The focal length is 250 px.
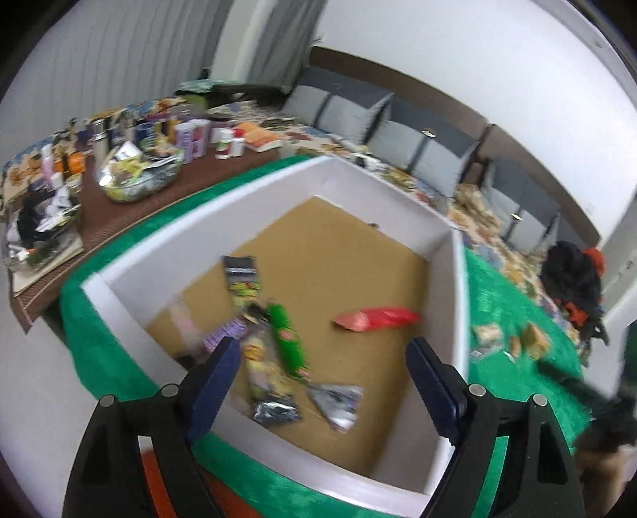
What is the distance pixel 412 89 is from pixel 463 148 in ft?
1.556

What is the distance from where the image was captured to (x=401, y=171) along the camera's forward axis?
1.194 meters

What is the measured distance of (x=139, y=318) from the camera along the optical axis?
0.657 feet

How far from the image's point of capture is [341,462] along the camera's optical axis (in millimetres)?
192

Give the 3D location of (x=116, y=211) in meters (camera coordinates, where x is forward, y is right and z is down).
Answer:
(0.388, -0.452, -0.139)

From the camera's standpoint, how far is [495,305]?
0.484 meters

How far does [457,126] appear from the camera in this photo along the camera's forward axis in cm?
111.1

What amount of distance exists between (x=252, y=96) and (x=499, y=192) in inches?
62.80

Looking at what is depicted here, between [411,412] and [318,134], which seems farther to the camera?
[318,134]

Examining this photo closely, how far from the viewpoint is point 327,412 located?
222 millimetres

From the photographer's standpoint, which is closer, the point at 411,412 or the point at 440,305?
the point at 411,412

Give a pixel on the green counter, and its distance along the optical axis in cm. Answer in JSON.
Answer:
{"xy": [513, 303], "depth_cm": 53.3}

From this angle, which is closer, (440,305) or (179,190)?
(440,305)

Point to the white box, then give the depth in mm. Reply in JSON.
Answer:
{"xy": [457, 275], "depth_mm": 308}

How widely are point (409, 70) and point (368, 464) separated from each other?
1790 mm

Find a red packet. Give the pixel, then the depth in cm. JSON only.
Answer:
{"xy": [378, 319], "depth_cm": 31.2}

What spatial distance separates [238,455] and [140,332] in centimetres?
14.0

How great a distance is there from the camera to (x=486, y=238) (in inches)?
40.45

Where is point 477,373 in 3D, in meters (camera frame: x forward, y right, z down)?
(0.324, 0.257, 0.163)

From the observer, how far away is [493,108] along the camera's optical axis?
0.976 metres
